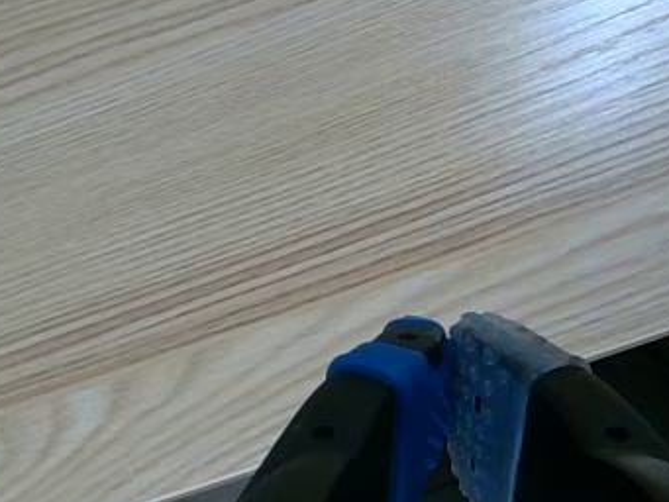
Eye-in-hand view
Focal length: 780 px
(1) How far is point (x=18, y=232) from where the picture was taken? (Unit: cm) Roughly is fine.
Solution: About 22 cm.
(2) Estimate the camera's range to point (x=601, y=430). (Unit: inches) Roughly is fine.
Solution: About 3 in.
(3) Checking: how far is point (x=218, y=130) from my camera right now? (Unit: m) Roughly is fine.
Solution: About 0.22 m.
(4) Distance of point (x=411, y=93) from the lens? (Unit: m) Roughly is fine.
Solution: About 0.21 m.
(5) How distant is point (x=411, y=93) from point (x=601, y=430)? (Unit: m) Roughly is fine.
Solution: About 0.14 m.
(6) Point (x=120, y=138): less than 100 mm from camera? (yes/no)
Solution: No.
